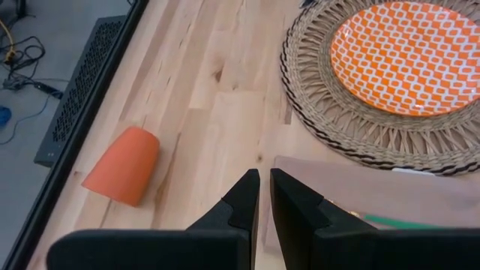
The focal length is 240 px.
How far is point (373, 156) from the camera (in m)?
0.325
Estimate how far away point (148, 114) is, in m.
0.434
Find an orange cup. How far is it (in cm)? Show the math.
Location: (117, 179)
Edges: (109, 197), (140, 128)
Size in pixels = sqrt((140 - 109)**2 + (197 - 128)**2) = 76 px
True size ~ 10.4 cm
Depth = focal length * true size / size in pixels = 240 * 10.4 / 76 = 32.8 cm
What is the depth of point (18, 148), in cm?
157.1
